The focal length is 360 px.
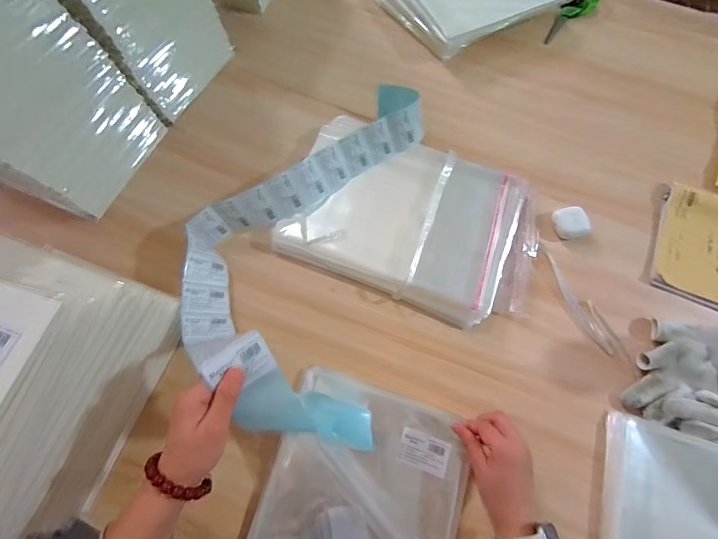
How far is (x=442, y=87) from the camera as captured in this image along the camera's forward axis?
661 millimetres

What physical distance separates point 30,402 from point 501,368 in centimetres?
50.3

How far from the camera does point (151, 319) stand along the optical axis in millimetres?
429

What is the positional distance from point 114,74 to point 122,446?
0.499 metres

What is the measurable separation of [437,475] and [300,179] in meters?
0.422

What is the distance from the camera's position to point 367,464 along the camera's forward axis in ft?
1.446

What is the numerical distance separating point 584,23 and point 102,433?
102.7cm

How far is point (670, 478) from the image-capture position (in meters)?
0.428

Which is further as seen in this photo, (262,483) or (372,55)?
(372,55)

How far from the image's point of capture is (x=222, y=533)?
0.429 meters

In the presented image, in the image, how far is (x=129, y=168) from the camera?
583 millimetres

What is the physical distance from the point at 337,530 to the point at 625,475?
349 mm

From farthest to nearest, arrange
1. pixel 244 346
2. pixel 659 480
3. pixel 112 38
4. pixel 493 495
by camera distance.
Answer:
pixel 112 38 > pixel 659 480 > pixel 493 495 > pixel 244 346

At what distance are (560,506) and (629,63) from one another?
29.75 inches

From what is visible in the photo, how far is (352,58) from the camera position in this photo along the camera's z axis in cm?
65.4

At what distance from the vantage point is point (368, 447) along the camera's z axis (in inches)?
17.61

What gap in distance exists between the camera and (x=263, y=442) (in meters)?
0.456

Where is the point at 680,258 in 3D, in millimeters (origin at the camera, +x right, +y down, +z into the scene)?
(473, -16, 530)

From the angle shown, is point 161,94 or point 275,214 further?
point 161,94

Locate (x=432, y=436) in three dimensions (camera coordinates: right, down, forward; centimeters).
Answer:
(9.0, 20.6, 44.4)

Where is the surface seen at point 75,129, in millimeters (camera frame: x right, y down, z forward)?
(-391, -193, 496)

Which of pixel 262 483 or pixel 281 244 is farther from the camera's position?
pixel 281 244

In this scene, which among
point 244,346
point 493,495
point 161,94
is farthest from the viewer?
point 161,94
